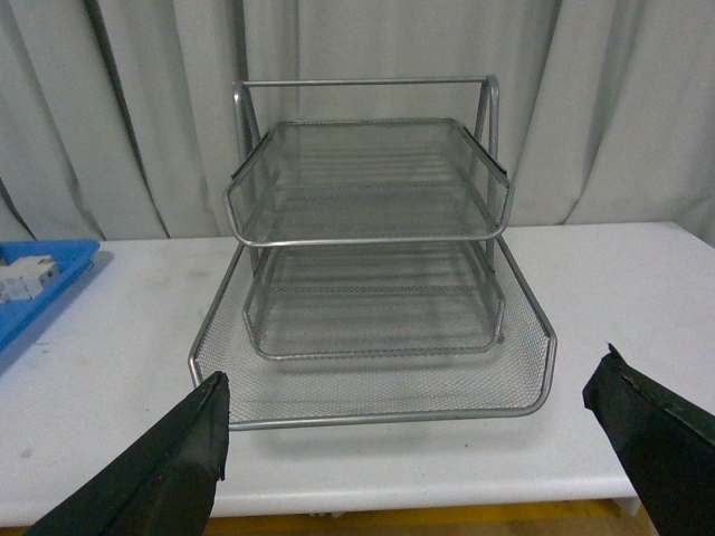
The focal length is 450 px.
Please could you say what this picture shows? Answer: It shows a tiered metal mesh rack on a white surface, with a blue tray at the left and dark gripper fingers in the foreground.
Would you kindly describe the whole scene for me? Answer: A silver wire-mesh rack with tiered baskets stands empty in the middle of a white tabletop. To the left is part of a blue tray holding something pale, and light grey curtains hang behind the table. Two dark gripper fingers reach in from the lower corners.
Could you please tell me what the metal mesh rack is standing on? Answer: A white table
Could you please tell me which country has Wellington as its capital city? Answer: New Zealand
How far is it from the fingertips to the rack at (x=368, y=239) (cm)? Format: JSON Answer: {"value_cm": 28.8}
